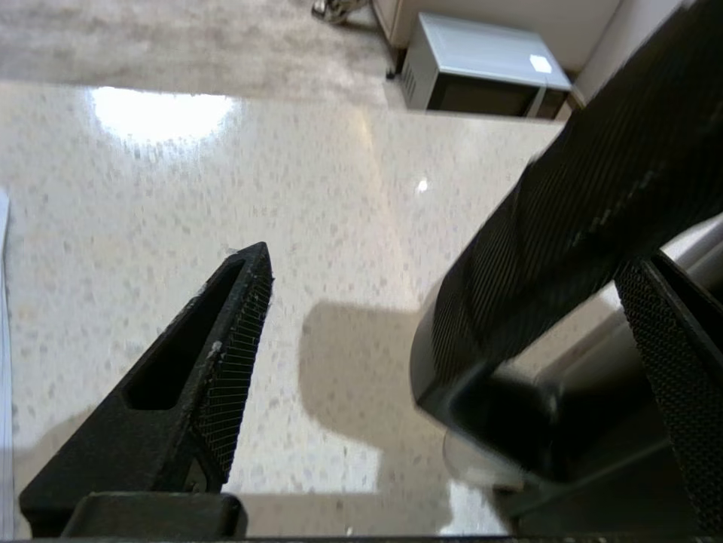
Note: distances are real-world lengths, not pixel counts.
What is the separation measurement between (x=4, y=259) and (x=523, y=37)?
1.856 meters

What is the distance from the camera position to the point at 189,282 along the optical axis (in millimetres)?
219

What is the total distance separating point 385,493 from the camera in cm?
17.3

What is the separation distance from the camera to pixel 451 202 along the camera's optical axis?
0.292m

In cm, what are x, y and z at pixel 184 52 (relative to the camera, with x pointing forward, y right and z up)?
(178.2, -62.6, 77.9)

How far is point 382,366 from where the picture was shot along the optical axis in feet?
0.695

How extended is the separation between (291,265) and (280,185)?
5.5 cm

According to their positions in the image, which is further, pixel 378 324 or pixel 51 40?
pixel 51 40

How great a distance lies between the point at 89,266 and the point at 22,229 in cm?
3.4

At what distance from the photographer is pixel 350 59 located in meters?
1.961

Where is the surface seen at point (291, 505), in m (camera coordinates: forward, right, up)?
(0.165, -0.024, -0.079)

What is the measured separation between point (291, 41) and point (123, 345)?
201.8 centimetres

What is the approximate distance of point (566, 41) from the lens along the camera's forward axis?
1.807 metres

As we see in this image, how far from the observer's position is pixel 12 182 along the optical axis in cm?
22.9

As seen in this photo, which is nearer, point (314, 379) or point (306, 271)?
point (314, 379)

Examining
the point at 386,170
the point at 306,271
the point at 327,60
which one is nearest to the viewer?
the point at 306,271

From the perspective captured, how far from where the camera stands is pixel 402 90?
1843 mm

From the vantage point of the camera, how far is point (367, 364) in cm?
21.1

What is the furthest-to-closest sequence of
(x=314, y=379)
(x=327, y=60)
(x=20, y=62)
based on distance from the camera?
(x=327, y=60) → (x=20, y=62) → (x=314, y=379)

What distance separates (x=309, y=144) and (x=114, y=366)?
17.1cm

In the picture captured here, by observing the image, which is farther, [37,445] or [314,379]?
[314,379]

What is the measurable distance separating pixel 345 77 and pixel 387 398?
1859mm

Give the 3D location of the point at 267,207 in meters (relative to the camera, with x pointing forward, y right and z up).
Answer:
(0.263, -0.049, 0.034)
